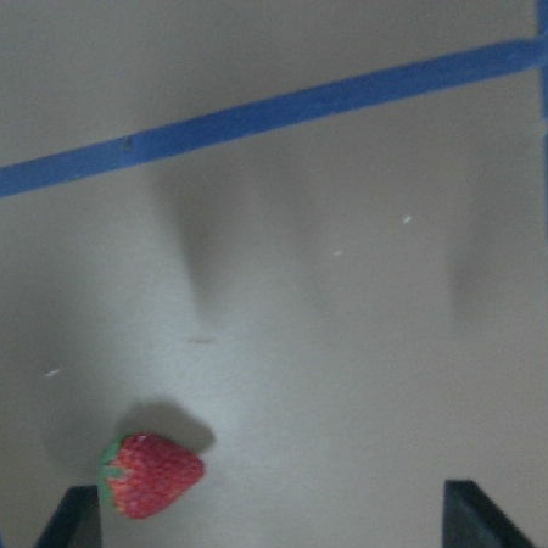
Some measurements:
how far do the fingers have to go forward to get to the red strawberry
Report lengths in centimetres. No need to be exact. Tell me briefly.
Estimated 4 cm.
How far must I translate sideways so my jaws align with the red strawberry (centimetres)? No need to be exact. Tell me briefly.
Estimate: 4 cm to the left.
